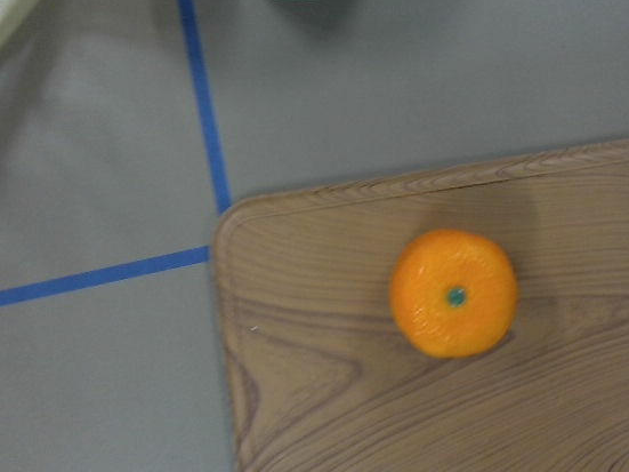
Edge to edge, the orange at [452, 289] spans 6.7 cm.
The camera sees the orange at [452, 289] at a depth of 27.3 cm.
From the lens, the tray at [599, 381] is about 31.3 cm away.
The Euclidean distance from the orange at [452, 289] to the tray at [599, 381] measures 11.9 cm.
